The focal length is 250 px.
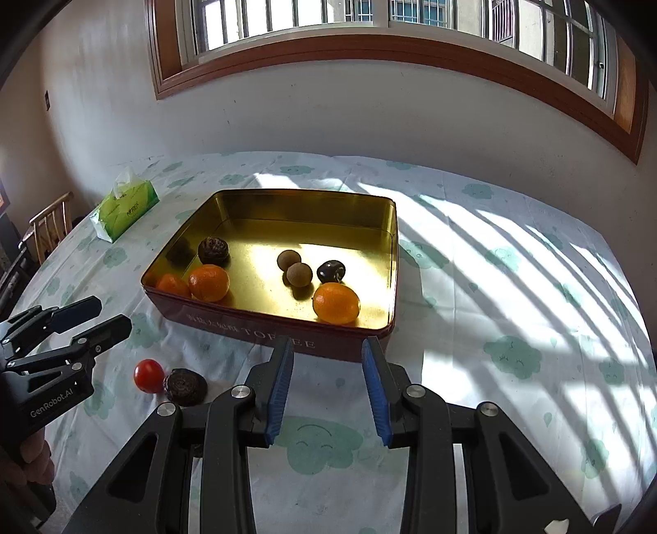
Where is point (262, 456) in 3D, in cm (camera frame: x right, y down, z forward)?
(-4.7, 12.8, 14.6)

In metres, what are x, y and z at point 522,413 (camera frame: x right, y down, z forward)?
(0.167, 0.116, 0.145)

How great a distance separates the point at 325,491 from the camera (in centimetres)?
12.8

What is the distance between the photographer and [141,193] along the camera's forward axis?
1.197ft

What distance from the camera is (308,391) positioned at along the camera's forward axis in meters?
0.181

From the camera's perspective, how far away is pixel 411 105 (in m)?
0.454

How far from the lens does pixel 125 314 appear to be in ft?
0.756

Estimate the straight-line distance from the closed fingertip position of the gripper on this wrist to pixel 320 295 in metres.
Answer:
0.083

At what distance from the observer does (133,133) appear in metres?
0.729

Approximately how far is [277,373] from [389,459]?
123 millimetres

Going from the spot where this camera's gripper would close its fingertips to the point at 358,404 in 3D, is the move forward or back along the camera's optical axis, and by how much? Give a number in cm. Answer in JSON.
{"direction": "forward", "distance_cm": 4.3}

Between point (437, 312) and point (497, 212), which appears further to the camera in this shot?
point (497, 212)

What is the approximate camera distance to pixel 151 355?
19.8cm

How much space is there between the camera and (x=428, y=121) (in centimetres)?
46.6

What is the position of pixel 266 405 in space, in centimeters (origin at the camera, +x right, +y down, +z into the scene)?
(-1.9, 4.0, 7.1)

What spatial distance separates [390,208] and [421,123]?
1.230ft

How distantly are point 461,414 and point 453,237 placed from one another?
282mm

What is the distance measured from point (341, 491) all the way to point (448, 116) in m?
0.655

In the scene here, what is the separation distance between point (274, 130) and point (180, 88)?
404 millimetres

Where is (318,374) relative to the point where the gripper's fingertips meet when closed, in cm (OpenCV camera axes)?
(-0.8, 3.9, 6.2)

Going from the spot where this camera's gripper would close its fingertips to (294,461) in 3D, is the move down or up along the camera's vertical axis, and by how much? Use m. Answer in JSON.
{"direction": "down", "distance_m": 0.092}

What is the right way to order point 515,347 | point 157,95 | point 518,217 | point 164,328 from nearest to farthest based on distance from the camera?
point 515,347
point 164,328
point 518,217
point 157,95

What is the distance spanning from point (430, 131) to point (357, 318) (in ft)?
1.656

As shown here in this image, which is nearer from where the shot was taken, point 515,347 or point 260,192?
point 515,347

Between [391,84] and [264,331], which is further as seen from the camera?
[391,84]

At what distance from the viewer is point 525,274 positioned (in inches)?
9.91

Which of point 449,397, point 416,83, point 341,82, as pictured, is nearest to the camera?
point 449,397
